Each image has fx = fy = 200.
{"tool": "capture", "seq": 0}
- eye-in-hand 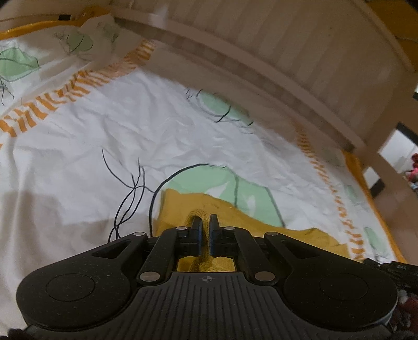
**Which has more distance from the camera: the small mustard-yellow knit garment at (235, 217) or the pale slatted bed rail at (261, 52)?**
pale slatted bed rail

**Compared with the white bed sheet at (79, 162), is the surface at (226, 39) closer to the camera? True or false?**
False.

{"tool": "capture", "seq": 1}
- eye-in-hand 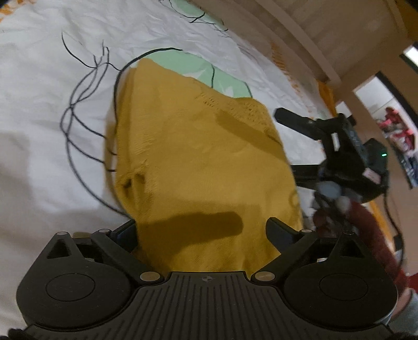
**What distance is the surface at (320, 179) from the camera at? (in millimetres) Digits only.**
203

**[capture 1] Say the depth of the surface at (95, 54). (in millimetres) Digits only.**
161

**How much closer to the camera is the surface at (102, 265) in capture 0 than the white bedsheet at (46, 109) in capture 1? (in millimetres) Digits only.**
43

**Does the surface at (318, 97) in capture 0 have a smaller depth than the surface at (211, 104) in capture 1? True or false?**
False.

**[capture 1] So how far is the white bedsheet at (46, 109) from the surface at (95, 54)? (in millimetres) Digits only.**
101

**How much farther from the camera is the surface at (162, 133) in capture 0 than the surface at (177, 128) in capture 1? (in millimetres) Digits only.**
203

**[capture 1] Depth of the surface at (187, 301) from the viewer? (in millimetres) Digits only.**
49

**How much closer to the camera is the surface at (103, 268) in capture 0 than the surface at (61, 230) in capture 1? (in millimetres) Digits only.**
23

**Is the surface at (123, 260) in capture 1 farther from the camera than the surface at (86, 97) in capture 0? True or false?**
False.

